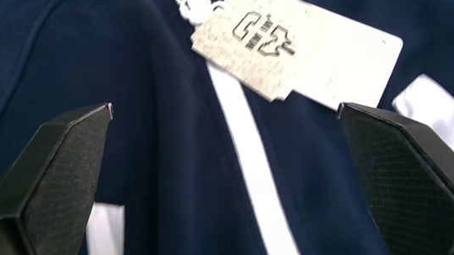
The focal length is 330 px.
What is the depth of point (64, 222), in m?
0.069
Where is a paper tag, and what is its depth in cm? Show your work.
Pixel: (275, 41)
Edge pixels: (210, 17), (383, 89)
Size in pixels = √((383 - 210)² + (89 - 17)²) = 187 px
Real size ≈ 10.3 cm
Distance from the camera = focal length × real size / size in pixels = 330 × 10.3 / 187 = 18.2 cm
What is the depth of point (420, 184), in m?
0.065
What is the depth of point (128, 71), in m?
0.172
